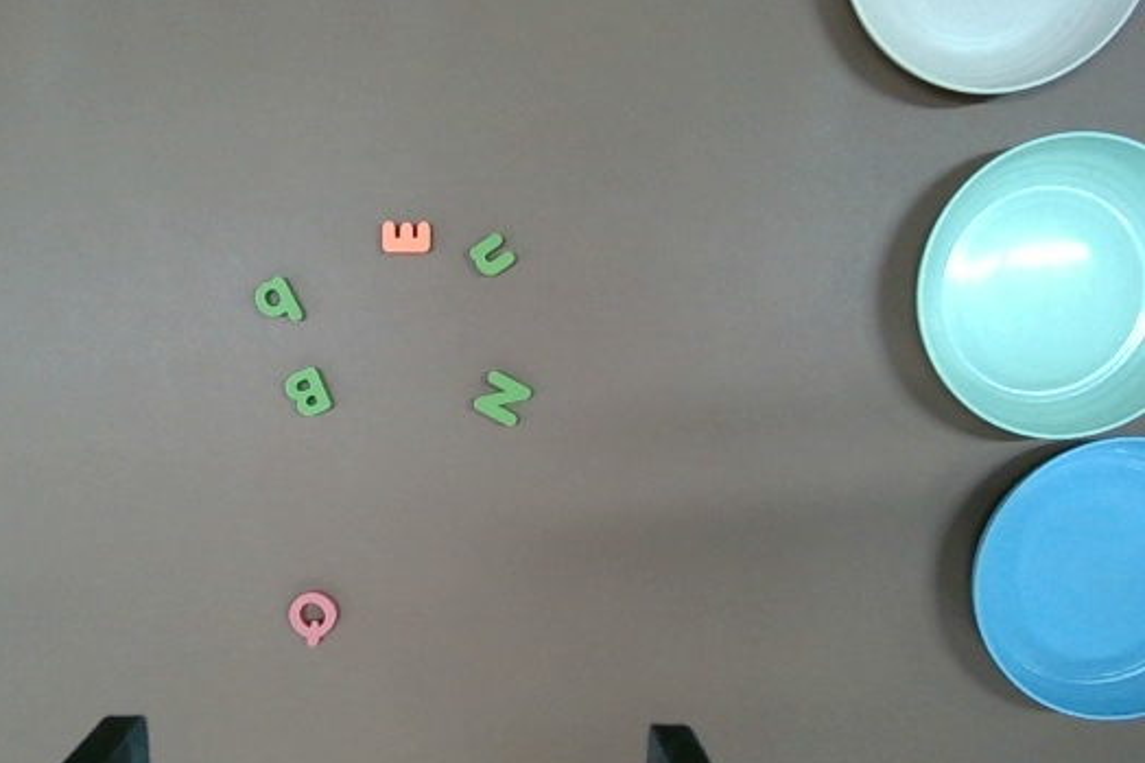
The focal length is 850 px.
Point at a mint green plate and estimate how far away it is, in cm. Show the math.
Position in the image: (1030, 283)
Endpoints: (1031, 143), (1031, 436)
Size in pixels = 436 - 143 = 293 px
Physical size ~ 19.0 cm
Depth = focal length * physical size / size in pixels = 850 * 19.0 / 293 = 55.1 cm
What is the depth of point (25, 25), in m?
0.56
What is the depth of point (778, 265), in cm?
57.2
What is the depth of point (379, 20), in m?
0.56
